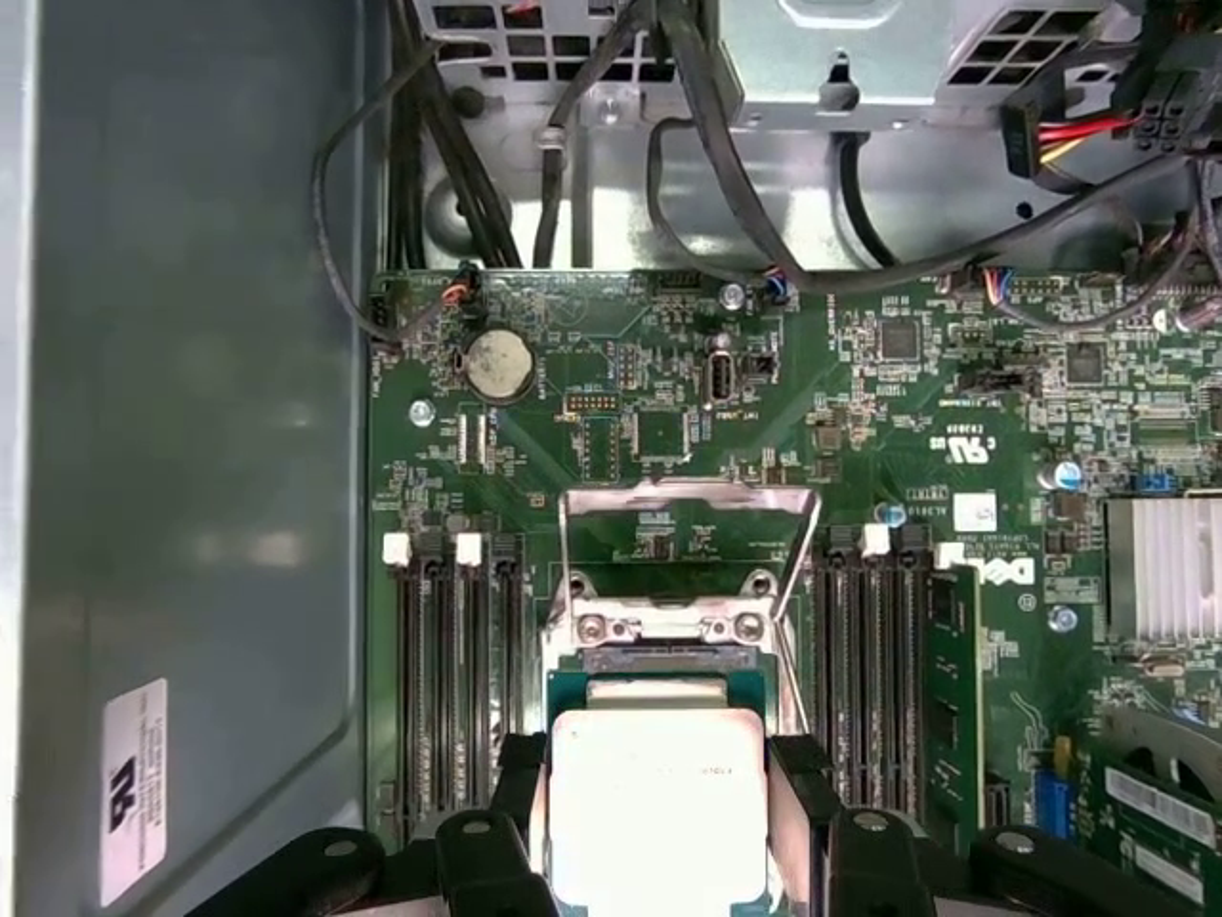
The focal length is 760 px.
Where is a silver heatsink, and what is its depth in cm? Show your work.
Position in the image: (1165, 543)
Opposite edges: (1164, 499), (1164, 639)
Apparent span = 639 - 499 = 140 px
True span ≈ 4.1 cm
Distance from the camera = focal length * true span / apparent span = 760 * 4.1 / 140 = 22.3 cm
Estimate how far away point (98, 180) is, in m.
0.098
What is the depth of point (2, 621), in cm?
7.9
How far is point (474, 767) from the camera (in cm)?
22.2
